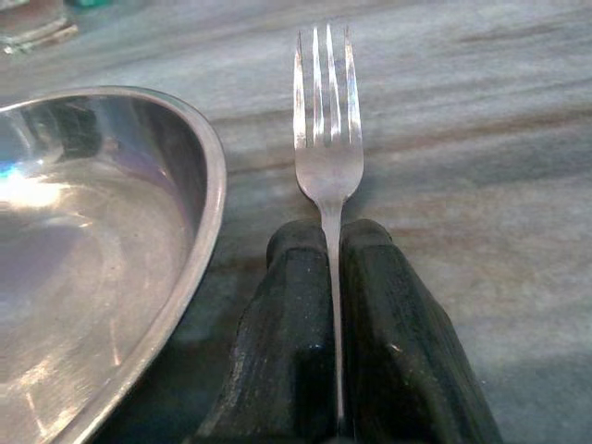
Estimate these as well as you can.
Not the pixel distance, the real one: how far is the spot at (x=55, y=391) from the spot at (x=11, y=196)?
8.7 cm.
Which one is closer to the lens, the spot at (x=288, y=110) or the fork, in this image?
The fork.
